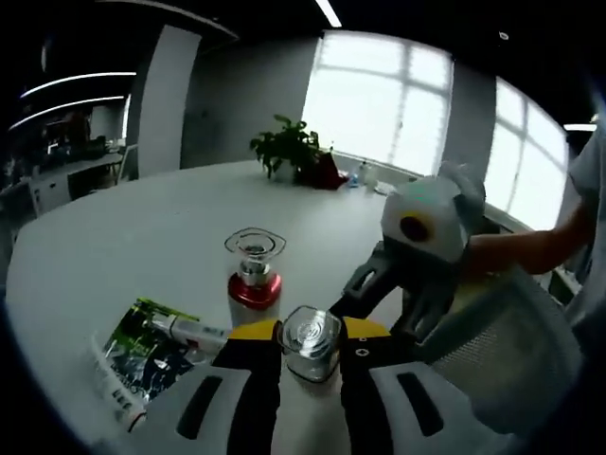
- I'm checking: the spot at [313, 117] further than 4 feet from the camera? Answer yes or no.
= Yes.
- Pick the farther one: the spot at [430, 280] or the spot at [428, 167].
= spot at [428, 167]
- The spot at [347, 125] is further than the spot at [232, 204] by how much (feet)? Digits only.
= 5.1
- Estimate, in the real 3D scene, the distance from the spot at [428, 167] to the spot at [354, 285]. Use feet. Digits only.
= 8.0
